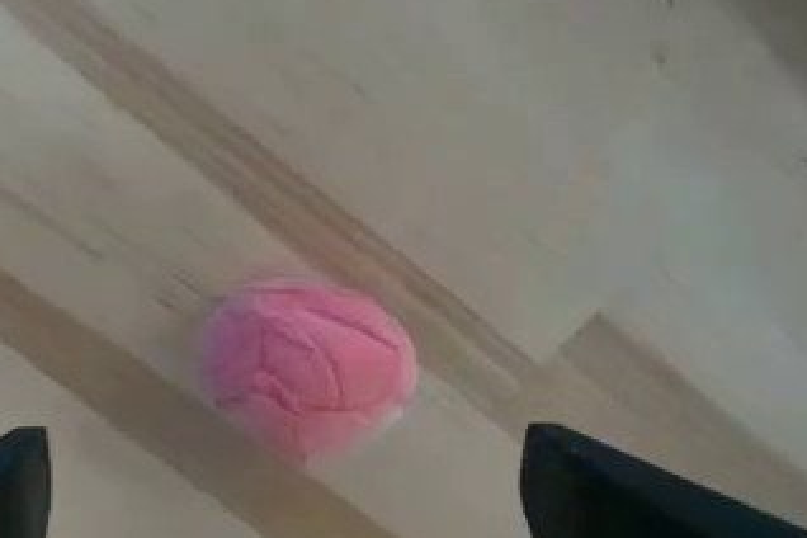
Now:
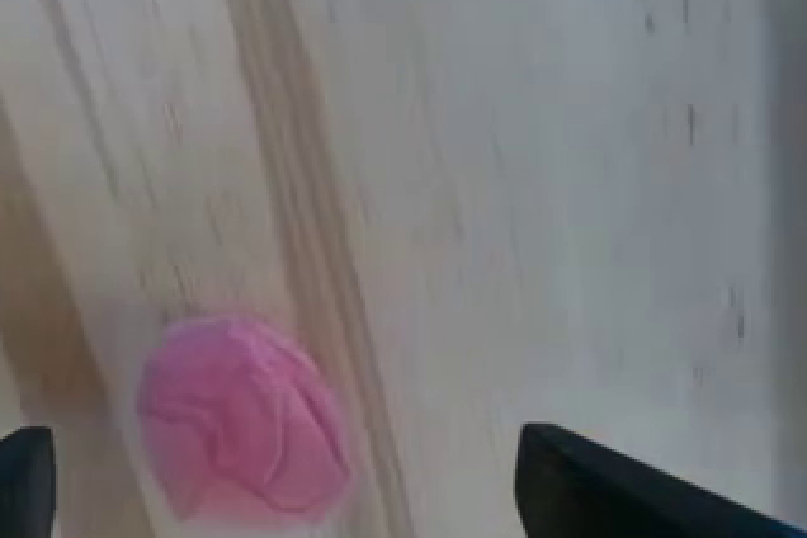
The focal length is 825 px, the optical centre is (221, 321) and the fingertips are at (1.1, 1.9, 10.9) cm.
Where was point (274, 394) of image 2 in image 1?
[295, 328]
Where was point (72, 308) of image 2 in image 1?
[134, 360]
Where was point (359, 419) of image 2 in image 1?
[407, 296]
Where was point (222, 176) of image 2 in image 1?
[168, 191]
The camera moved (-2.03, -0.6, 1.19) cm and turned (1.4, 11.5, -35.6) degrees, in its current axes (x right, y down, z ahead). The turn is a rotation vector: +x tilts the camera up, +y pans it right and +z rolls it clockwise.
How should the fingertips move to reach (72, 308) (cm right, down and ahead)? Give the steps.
Same point in image 1: (134, 360)
Lens distortion: small
Corrected for the turn = (134, 360) rotated by (-1.4, -11.5, 35.6) degrees = (-42, 269)
Parallax in x = -42 − 72 = -114 px
Pixels from centre = -42 − 221 = -263 px
Depth = (focal length × move right − pixels from centre × move ahead) / parallax = (825 × (-2.03) − (-263) × 1.19) / (-114) = (-1674.75 − (-312.97)) / (-114) = -1361.78 / (-114) = 11.9 cm
Right of the camera = (x − centre x) × depth / focal length = (72 − 221) × 11.9 / 825 = -2.1 cm
Down from the camera = (y − centre y) × depth / focal length = (308 − 321) × 11.9 / 825 = -0.2 cm
Offset = (right, down, depth) − fingertips = (-2.1, -0.2, 11.9) − (1.1, 1.9, 10.9) = (-3.2, -2.1, 1.0) cm
Between the fingers? no
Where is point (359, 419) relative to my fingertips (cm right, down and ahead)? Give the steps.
Same point in image 1: (407, 296)
Lens distortion: small
Corrected for the turn = (407, 296) rotated by (-1.4, -11.5, 35.6) degrees = (223, 376)
Parallax in x = 223 − 359 = -136 px
Pixels from centre = 223 − 221 = 2 px
Depth = (focal length × move right − pixels from centre × move ahead) / parallax = (825 × (-2.03) − 2 × 1.19) / (-136) = (-1674.75 − 2.38) / (-136) = -1677.13 / (-136) = 12.3 cm
Right of the camera = (x − centre x) × depth / focal length = (359 − 221) × 12.3 / 825 = 2.1 cm
Down from the camera = (y − centre y) × depth / focal length = (419 − 321) × 12.3 / 825 = 1.5 cm
Offset = (right, down, depth) − fingertips = (2.1, 1.5, 12.3) − (1.1, 1.9, 10.9) = (1.0, -0.4, 1.4) cm
Between the fingers? maybe
